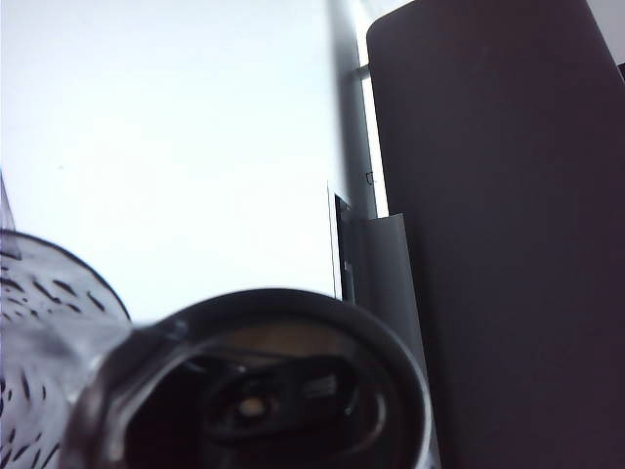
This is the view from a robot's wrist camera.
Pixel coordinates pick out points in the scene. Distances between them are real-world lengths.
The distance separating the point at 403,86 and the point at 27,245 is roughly 66 cm.
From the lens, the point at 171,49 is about 33 cm away.
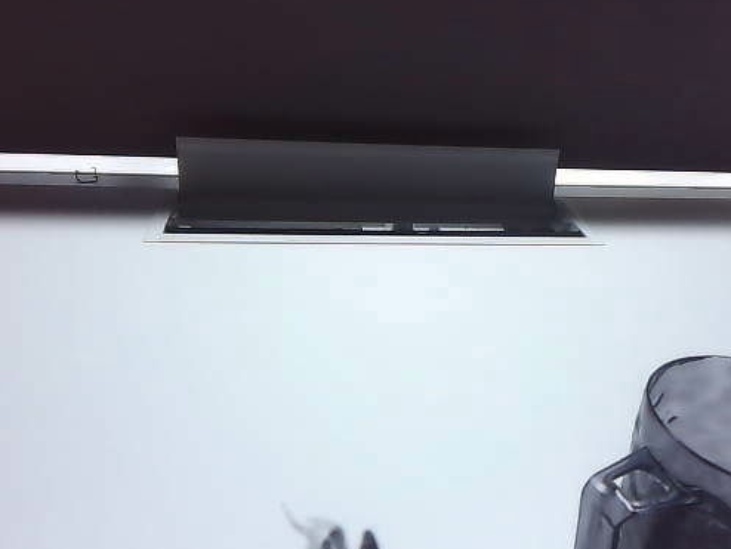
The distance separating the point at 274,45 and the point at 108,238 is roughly 22 cm.
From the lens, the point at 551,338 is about 44 cm away.
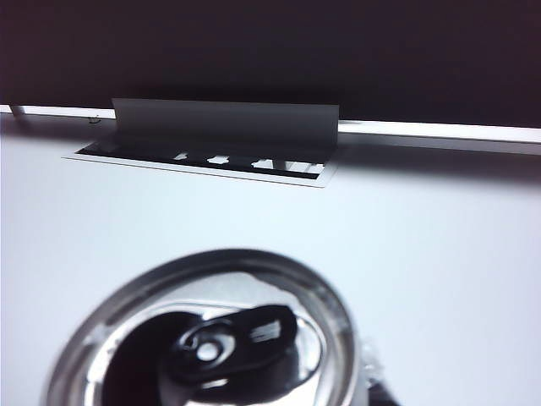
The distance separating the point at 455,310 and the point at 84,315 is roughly 26 cm.
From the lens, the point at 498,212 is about 34 cm away.
